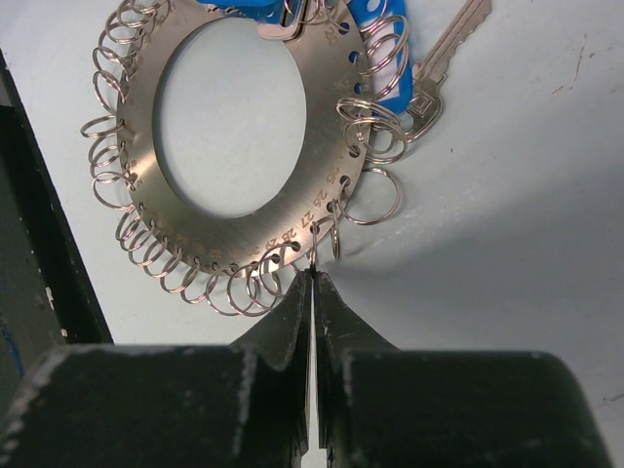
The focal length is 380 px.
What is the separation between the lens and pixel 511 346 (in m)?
0.127

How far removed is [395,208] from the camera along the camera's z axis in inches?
5.51

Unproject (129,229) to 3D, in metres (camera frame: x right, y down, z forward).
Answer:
(-0.101, -0.004, 0.205)

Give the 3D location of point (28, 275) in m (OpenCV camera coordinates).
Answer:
(-0.195, 0.026, 0.256)

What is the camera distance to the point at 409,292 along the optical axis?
14.1cm

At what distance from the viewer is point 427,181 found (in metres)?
0.134

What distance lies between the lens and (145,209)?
19.9 cm

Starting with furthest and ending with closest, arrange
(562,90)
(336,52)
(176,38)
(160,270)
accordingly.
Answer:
(160,270) → (176,38) → (336,52) → (562,90)

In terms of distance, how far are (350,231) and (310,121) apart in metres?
0.047

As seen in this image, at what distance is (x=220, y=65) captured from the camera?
0.170 meters

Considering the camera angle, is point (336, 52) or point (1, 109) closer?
point (336, 52)

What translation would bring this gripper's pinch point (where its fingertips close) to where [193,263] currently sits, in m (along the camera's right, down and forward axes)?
(-0.059, -0.004, 0.037)

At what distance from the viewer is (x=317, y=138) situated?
15.1cm

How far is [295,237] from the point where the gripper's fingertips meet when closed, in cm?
2.1

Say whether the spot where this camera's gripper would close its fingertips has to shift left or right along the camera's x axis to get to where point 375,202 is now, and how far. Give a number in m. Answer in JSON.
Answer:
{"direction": "right", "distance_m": 0.024}

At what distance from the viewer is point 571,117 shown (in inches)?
4.47

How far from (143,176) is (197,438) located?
0.192 metres

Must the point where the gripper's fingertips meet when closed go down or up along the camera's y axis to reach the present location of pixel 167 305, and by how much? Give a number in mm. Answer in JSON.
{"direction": "down", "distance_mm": 19}

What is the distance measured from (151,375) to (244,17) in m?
0.167

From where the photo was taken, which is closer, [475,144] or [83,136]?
[475,144]

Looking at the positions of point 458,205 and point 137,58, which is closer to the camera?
point 458,205

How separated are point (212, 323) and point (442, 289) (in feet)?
0.364

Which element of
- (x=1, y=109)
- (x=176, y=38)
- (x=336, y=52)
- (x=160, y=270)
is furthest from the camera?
(x=1, y=109)

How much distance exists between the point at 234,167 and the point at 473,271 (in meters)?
0.109

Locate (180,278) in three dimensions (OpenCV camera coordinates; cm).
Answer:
(-6.9, 2.1, 19.4)

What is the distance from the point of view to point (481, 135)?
4.93 inches

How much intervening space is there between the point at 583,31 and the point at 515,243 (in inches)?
2.56
